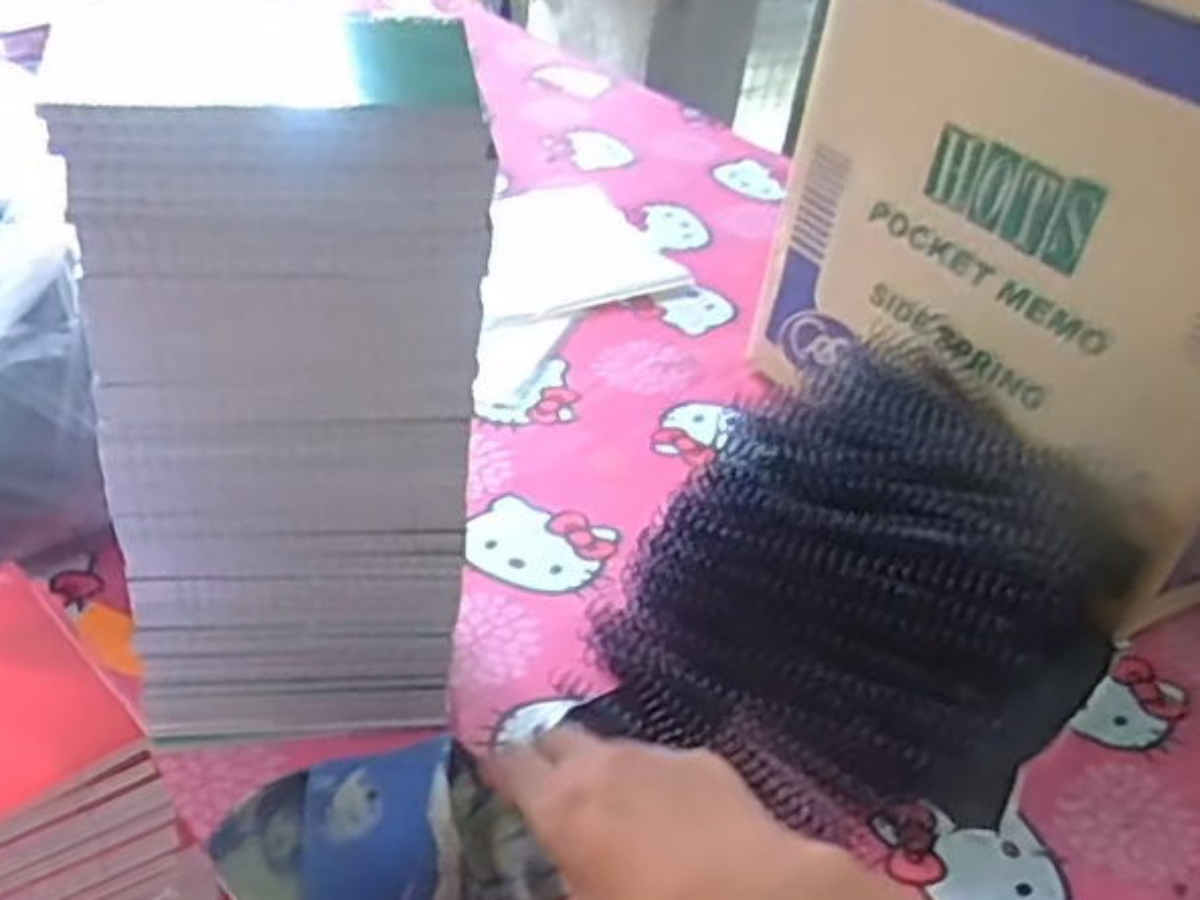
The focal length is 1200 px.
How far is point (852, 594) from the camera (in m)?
0.528
